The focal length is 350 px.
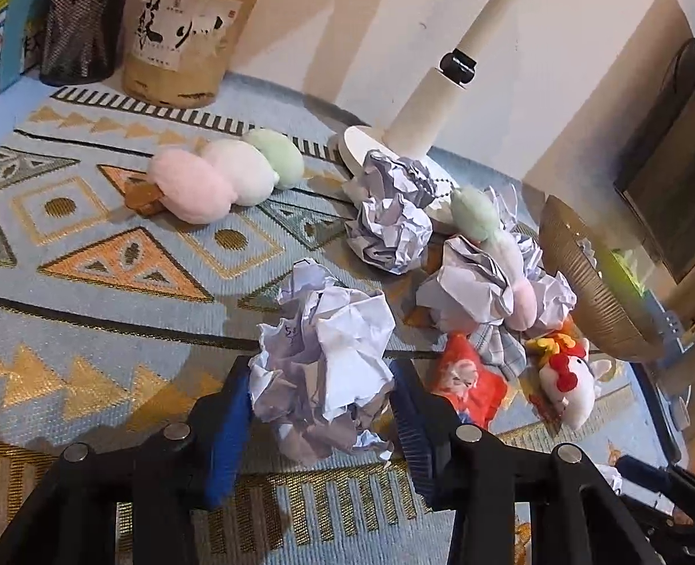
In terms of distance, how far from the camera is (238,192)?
0.19 meters

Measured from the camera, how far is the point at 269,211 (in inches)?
8.57

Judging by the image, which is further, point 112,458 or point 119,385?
point 119,385

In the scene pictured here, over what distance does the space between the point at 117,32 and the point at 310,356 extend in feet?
1.08

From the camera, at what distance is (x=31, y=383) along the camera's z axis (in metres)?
0.09

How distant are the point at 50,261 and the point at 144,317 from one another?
5.6 centimetres

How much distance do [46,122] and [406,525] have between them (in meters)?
0.33

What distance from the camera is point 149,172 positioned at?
156mm

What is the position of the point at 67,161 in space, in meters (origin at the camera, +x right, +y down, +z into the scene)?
(-0.169, -0.074, 0.155)

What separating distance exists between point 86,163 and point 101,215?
0.05m

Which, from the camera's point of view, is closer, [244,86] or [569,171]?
[244,86]

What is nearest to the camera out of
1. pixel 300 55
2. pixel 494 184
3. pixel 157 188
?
pixel 157 188

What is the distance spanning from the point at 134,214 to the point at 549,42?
0.51m

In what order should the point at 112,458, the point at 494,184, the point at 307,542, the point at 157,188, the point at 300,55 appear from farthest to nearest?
the point at 494,184 → the point at 300,55 → the point at 157,188 → the point at 307,542 → the point at 112,458

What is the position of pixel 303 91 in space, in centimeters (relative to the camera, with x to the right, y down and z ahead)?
(-4.6, -21.2, 35.0)

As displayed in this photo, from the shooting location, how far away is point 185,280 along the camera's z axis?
0.15 m

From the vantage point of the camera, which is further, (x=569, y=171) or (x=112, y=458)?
(x=569, y=171)

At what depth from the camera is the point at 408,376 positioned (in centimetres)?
10.8

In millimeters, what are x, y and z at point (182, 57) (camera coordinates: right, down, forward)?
(-124, -175, 210)

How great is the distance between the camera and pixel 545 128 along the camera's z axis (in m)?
0.44

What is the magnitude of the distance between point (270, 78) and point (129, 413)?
0.35 meters

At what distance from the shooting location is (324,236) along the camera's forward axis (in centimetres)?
22.8

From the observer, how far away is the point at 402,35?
314 millimetres
